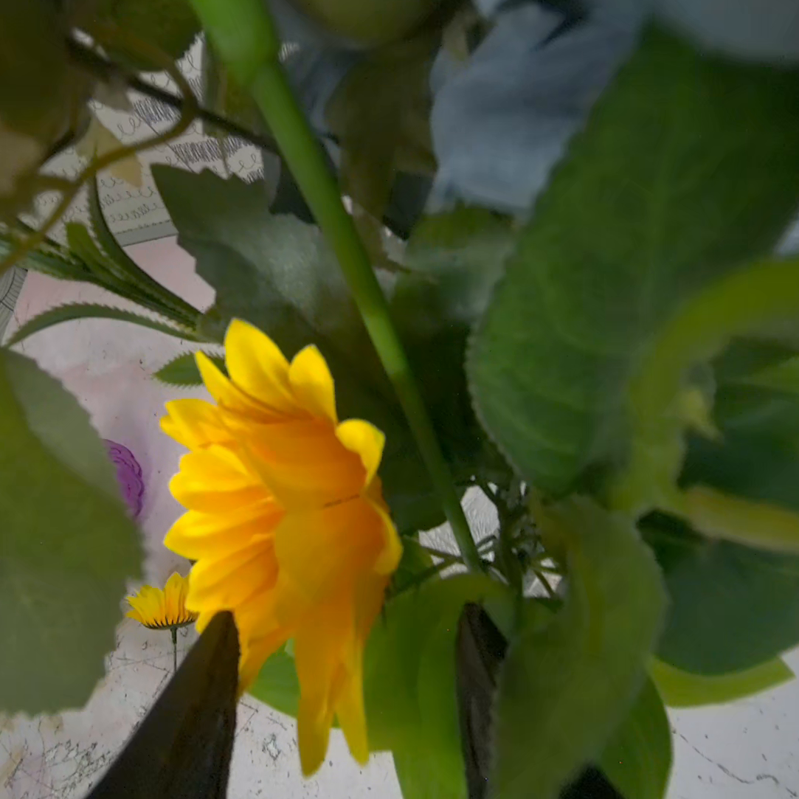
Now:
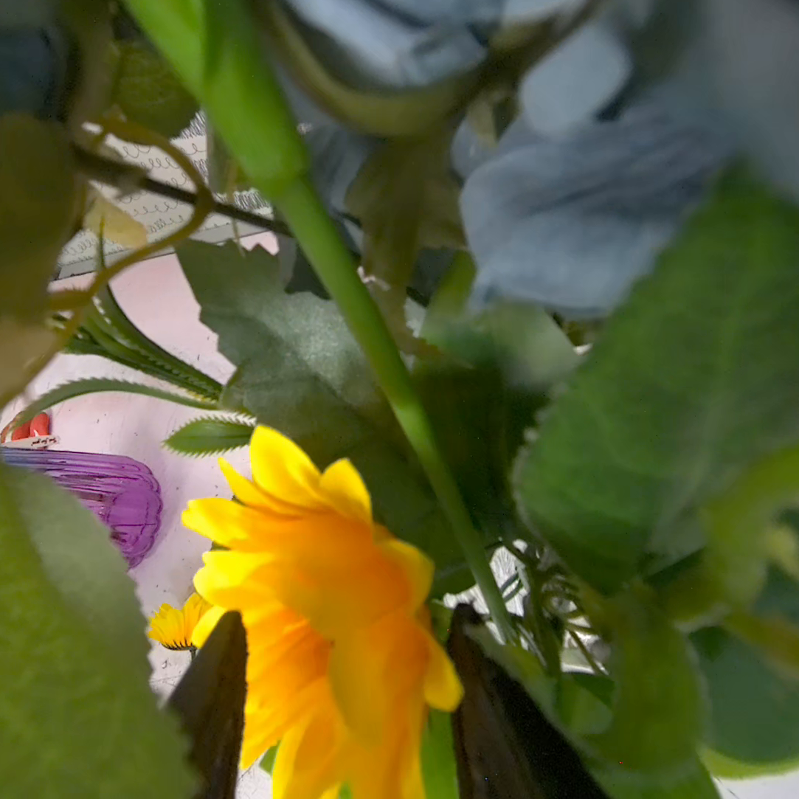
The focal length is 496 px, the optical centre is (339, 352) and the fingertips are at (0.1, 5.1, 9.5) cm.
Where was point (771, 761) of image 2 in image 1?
[717, 675]
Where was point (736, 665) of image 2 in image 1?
[686, 577]
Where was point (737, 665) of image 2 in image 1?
[687, 578]
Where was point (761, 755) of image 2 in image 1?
[708, 668]
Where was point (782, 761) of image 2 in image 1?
[727, 677]
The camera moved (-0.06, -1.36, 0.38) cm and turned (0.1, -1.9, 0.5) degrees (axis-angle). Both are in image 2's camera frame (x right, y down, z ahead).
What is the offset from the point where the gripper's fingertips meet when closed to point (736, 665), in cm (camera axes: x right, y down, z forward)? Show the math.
Match in image 1: (686, 577)
Lens distortion: small
With the camera's turn undone = (686, 577) rotated by (-0.1, 1.9, -0.5) degrees = (713, 580)
Shift in y = 580 - 665 = -85 px
Pixels from centre = 580 - 352 = 228 px
Depth = (focal length * move down - pixels from centre * move ahead) / shift = (496 * (-1.36) - 228 * 0.38) / (-85) = (-674.56 - 86.64) / (-85) = -761.2 / (-85) = 9.0 cm
Right of the camera ≈ 7.2 cm
Down from the camera ≈ 5.3 cm
Offset = (right, down, depth) - fingertips = (7.2, 5.3, 9.0) - (0.1, 5.1, 9.5) = (7.1, 0.2, -0.5) cm
Is that point where the fingertips would close? no
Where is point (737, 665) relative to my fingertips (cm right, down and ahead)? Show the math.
Match in image 1: (687, 578)
Lens distortion: small
With the camera's turn undone = (687, 578) rotated by (-0.1, 1.9, -0.5) degrees = (714, 581)
Shift in y = 581 - 665 = -84 px
Pixels from centre = 581 - 352 = 229 px
Depth = (focal length * move down - pixels from centre * move ahead) / shift = (496 * (-1.36) - 229 * 0.38) / (-84) = (-674.56 - 87.02) / (-84) = -761.58 / (-84) = 9.1 cm
Right of the camera ≈ 7.3 cm
Down from the camera ≈ 5.4 cm
Offset = (right, down, depth) - fingertips = (7.3, 5.4, 9.1) - (0.1, 5.1, 9.5) = (7.2, 0.3, -0.4) cm
Is that point where the fingertips would close? no
